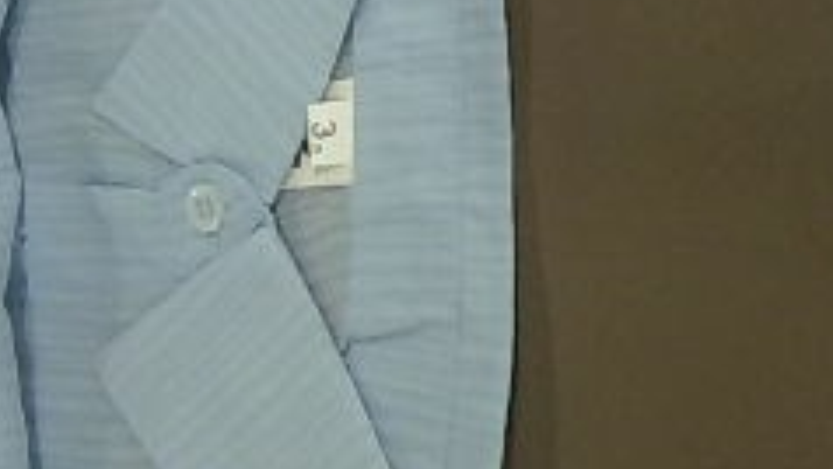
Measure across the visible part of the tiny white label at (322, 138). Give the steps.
Real size ≈ 2.2 cm
Opposite edges: (322, 96), (322, 187)
Apparent size = 187 - 96 = 91 px
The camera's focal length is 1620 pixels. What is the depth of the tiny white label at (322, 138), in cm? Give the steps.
Distance = focal length · real size / apparent size = 1620 · 2.2 / 91 = 39.2 cm
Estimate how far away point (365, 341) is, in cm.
37.1
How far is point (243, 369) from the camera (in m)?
0.38
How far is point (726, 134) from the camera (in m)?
0.34
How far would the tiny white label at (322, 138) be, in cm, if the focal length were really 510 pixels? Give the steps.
Distance = focal length · real size / apparent size = 510 · 2.2 / 91 = 12.3 cm
